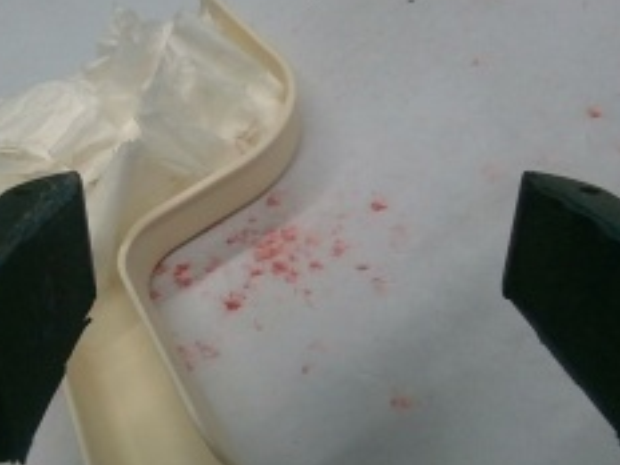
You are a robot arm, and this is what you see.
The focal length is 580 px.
- Where along the depth axis is the surface at <20, 233>, counting from the camera (m)?
- ~0.080 m.
- Quick one: depth of the surface at <314, 193> (m)?
- ~0.179 m.
- What's the 3D distance the surface at <271, 460> to the surface at <20, 233> (m)?
- ~0.083 m.
